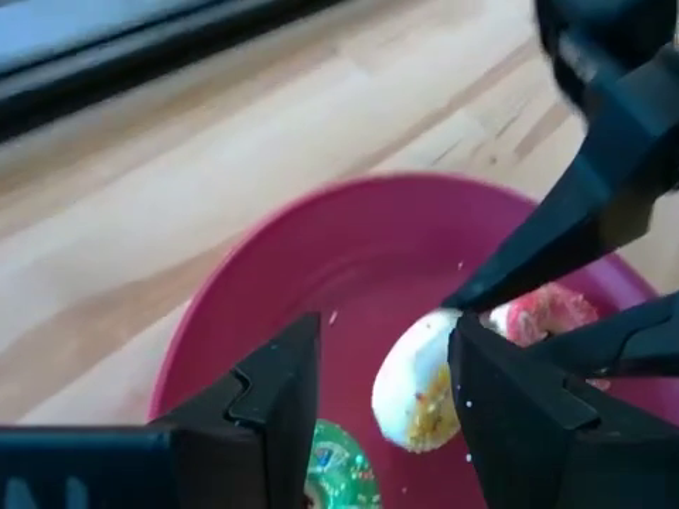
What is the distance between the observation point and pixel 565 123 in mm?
270

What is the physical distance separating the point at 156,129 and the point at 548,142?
0.678ft

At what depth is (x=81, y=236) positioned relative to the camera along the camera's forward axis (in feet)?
0.547

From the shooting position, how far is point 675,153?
4.75 inches

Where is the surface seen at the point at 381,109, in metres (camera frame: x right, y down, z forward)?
(0.022, -0.075, 0.238)

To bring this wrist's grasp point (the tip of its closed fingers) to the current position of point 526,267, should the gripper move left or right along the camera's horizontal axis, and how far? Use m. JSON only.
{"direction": "right", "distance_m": 0.043}

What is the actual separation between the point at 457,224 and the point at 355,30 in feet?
0.476

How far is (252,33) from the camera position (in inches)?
9.51

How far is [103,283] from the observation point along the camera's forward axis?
0.160 meters

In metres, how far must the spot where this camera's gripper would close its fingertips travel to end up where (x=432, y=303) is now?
0.076

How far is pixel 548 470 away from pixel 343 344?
0.347 feet

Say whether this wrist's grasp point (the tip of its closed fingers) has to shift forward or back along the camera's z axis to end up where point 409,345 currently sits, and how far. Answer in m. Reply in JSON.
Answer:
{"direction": "forward", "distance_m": 0.020}

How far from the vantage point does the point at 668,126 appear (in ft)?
0.366

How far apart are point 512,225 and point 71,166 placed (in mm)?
181

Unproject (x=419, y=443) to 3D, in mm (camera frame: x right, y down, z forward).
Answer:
(22, 52, 125)

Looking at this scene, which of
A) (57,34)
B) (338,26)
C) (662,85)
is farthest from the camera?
(338,26)

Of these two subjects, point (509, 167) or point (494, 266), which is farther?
point (509, 167)

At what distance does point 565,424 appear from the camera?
0.059 meters

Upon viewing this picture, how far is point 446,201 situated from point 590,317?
0.074m

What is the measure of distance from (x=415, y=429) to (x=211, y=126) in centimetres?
15.5

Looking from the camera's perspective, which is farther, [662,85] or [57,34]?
[57,34]

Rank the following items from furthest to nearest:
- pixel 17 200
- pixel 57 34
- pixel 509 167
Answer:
pixel 509 167 > pixel 57 34 > pixel 17 200

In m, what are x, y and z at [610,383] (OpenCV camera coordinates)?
(0.109, 0.052, 0.179)

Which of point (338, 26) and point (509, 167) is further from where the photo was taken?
point (338, 26)

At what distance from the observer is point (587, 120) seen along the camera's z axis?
0.136 meters

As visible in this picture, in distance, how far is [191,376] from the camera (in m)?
0.132

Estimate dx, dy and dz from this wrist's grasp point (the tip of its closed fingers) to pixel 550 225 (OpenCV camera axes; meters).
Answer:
(0.048, -0.028, 0.022)
